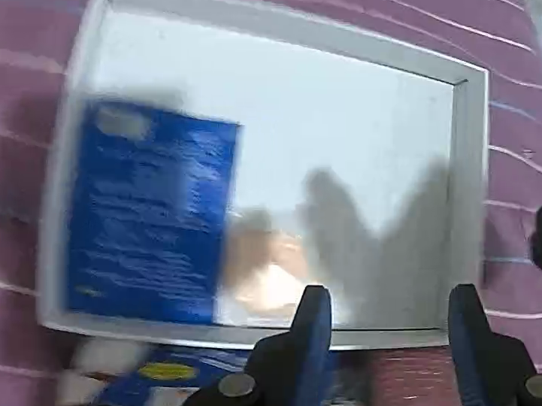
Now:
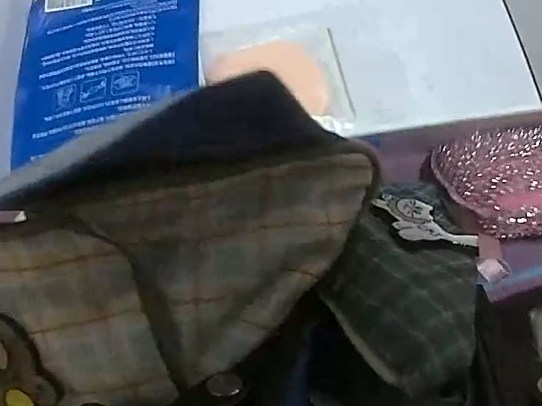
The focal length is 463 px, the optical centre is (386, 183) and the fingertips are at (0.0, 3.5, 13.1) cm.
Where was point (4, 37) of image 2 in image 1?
[66, 159]
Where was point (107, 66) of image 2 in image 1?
[153, 215]
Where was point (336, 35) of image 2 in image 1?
[325, 236]
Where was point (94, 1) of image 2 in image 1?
[144, 137]
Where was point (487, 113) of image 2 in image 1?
[407, 341]
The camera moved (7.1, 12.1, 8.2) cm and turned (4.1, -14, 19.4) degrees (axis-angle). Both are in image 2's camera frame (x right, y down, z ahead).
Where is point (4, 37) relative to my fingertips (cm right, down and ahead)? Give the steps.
Match in image 1: (66, 159)
Lens distortion: too large to triangulate
Estimated depth ≈ 15.3 cm
Right of the camera ≈ -17.9 cm
Down from the camera ≈ -6.8 cm
Offset = (right, down, depth) - fingertips = (-17.9, -6.8, 15.3) - (0.0, 3.5, 13.1) = (-17.9, -10.3, 2.2) cm
Between the fingers? no
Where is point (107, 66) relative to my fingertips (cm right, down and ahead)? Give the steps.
Match in image 1: (153, 215)
Lens distortion: too large to triangulate
Estimated depth ≈ 17.6 cm
Right of the camera ≈ -12.6 cm
Down from the camera ≈ -5.3 cm
Offset = (right, down, depth) - fingertips = (-12.6, -5.3, 17.6) - (0.0, 3.5, 13.1) = (-12.6, -8.8, 4.5) cm
Between the fingers? no
